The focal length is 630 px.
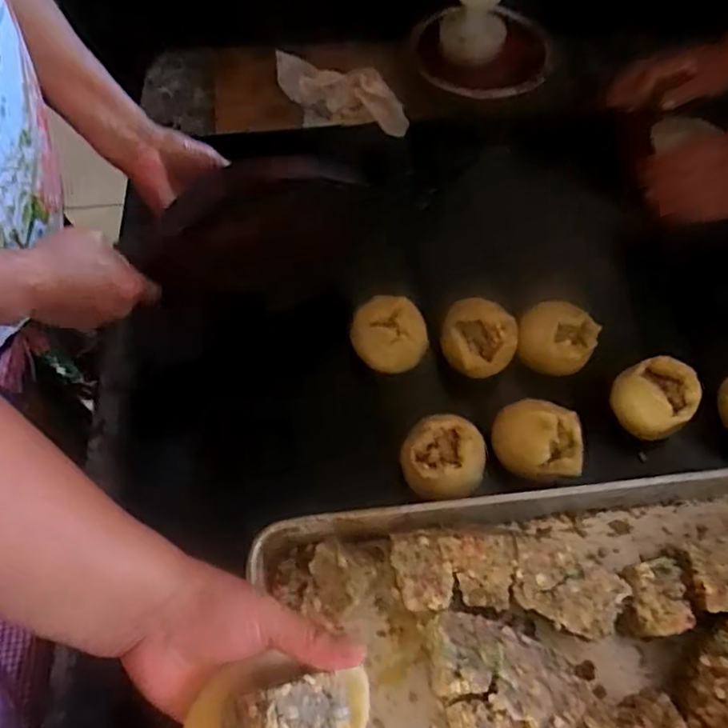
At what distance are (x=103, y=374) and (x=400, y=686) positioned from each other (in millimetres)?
407

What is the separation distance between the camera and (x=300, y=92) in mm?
816

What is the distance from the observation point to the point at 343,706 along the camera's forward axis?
36.5 centimetres

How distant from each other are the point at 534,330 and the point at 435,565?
0.245 meters

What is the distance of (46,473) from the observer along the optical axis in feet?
1.087

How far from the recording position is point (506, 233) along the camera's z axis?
884mm

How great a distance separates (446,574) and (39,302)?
0.382m

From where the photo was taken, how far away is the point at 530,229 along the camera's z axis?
2.889 ft

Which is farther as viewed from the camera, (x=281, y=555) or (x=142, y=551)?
(x=281, y=555)

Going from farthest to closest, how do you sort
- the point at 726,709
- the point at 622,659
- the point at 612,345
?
the point at 612,345, the point at 622,659, the point at 726,709

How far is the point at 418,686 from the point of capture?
496 mm

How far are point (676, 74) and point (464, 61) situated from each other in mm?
266

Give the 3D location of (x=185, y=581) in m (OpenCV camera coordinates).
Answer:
(-0.101, 0.123, 0.357)

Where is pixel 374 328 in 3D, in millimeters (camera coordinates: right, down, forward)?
(10, -34, 602)

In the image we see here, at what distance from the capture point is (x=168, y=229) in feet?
1.808

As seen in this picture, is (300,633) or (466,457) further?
(466,457)

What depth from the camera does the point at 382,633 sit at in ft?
1.691

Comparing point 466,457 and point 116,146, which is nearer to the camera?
point 466,457

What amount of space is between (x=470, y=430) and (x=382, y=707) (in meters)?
0.228

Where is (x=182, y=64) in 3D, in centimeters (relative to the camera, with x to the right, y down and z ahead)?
(-25.8, -42.7, 89.6)

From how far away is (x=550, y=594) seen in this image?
0.491 meters

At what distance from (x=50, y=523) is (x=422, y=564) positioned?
0.279m

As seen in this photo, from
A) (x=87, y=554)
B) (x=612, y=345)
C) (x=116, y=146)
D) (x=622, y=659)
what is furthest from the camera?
(x=612, y=345)
